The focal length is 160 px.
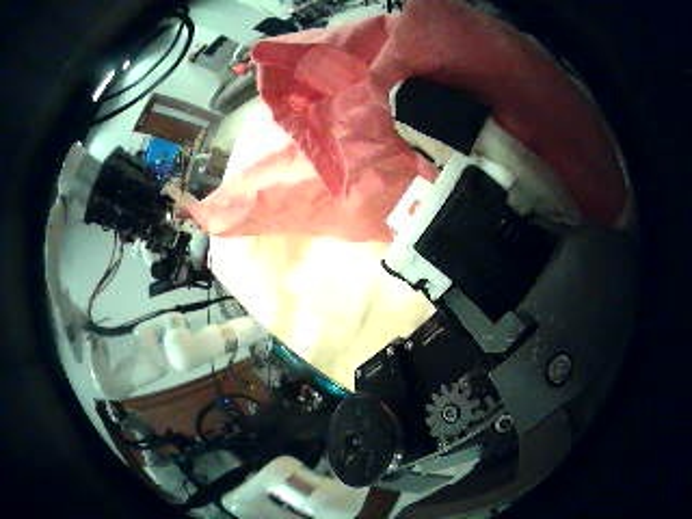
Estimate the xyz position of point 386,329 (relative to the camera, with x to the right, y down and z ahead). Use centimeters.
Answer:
(8.2, 13.6, 27.4)

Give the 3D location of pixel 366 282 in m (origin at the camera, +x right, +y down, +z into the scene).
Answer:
(0.047, 0.050, 0.292)

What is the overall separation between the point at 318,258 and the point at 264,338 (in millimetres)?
360

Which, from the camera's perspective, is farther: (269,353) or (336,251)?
(269,353)

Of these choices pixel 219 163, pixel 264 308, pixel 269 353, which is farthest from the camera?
pixel 219 163

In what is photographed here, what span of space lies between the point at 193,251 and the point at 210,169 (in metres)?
1.892

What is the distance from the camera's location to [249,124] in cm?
51.4

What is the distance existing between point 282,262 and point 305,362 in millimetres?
307

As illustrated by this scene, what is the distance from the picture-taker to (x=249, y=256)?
0.460 metres

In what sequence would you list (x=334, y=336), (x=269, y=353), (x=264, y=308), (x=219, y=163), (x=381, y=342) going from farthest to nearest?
(x=219, y=163) → (x=269, y=353) → (x=264, y=308) → (x=334, y=336) → (x=381, y=342)

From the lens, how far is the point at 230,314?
189.2cm

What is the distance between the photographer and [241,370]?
46.93 inches

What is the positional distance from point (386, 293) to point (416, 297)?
0.172 ft

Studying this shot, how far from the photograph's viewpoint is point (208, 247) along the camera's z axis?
120.1 centimetres

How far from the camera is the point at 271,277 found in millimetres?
413

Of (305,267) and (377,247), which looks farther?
(305,267)

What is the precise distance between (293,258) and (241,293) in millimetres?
280

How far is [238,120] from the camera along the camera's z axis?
6.999 feet

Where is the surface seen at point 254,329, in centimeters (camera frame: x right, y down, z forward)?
(-27.0, 23.3, 44.3)

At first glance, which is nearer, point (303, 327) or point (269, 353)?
point (303, 327)

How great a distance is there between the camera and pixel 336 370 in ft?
1.056

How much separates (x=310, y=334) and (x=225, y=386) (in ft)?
4.994

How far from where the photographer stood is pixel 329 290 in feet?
1.076
